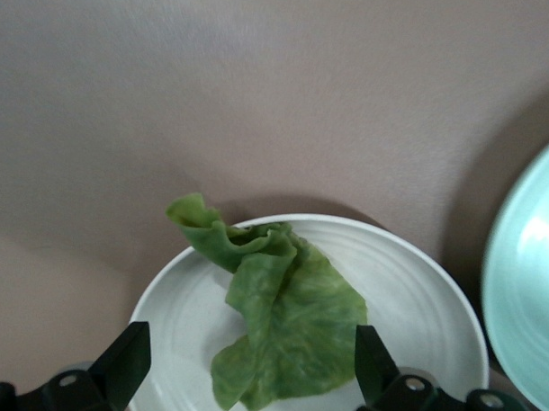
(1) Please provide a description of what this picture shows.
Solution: A green leaf resembling lettuce rests on a white plate between two black gripper fingers, with part of a turquoise dish visible at the right edge.
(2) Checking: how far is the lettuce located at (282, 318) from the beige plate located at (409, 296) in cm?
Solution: I'd say 7.1 centimeters.
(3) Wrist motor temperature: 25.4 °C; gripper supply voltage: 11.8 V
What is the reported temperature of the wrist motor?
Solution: The wrist motor temperature is 25.4 °C.
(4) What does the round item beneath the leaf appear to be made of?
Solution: Ceramic or hard plastic
